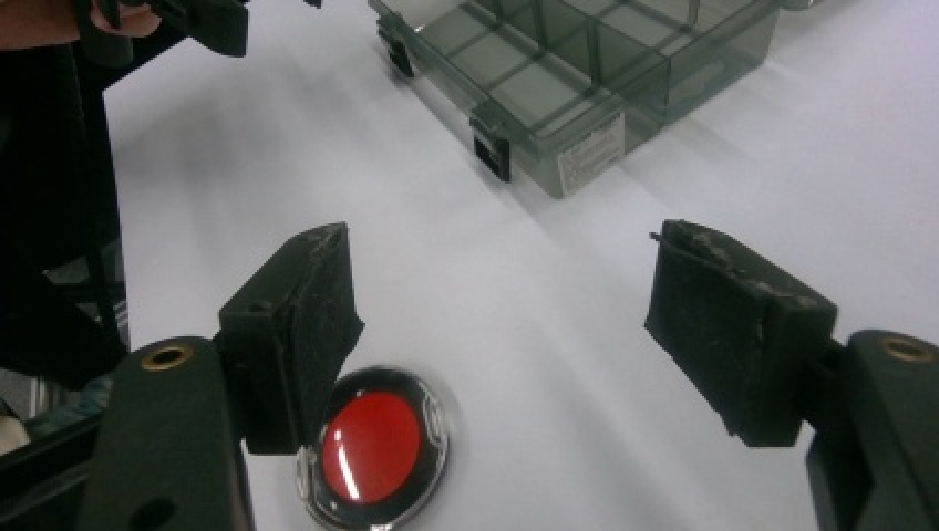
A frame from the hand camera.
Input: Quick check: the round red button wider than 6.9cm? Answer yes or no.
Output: no
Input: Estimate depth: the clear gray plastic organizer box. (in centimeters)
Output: 26.1
